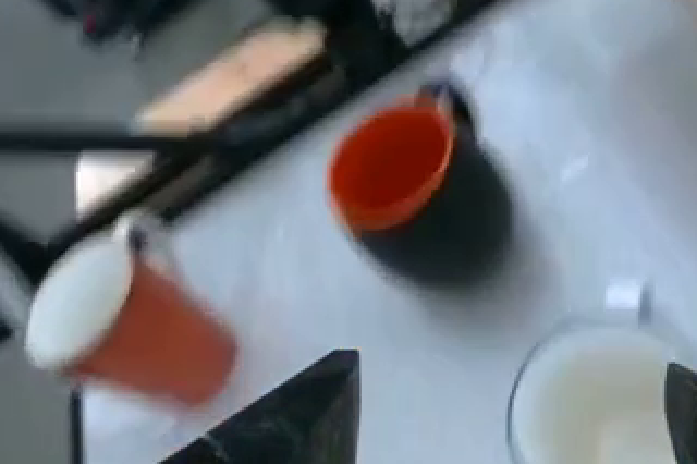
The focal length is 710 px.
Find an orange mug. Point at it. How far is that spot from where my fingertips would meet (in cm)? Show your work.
Where the fingertips would meet: pixel (502, 375), depth ≈ 10.9 cm
Orange mug: pixel (118, 327), depth ≈ 43.7 cm
Ahead = object depth − fingertip depth = 43.7 − 10.9 = 32.8 cm
Right of the fingertips ≈ -20.6 cm
Down from the fingertips ≈ 2.7 cm
Straight-line distance = √(ahead² + right² + down²) = √(32.8² + (-20.6)² + 2.7²) = 38.8 cm
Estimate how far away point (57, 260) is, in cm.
65.2
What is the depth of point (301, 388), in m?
0.090
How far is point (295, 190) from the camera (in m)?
0.603
